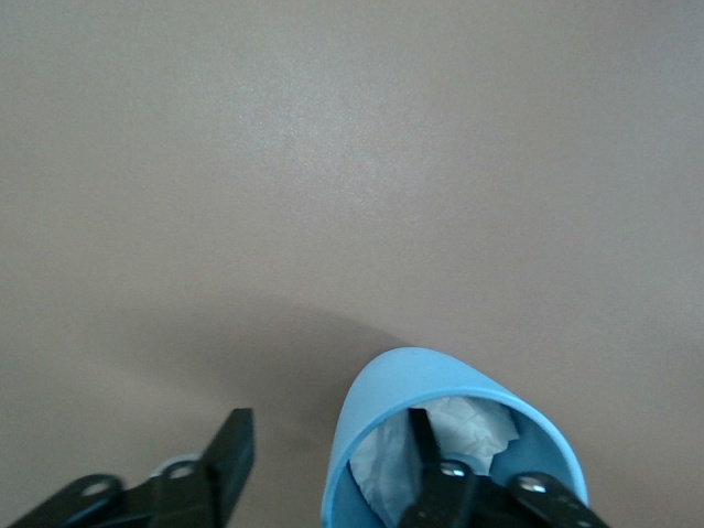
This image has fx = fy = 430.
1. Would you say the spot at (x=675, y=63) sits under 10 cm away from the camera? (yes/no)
no
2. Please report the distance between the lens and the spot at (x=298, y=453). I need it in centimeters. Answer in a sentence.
I'd say 22.4 cm.
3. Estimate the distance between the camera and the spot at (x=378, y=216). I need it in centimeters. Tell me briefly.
21.9 cm.
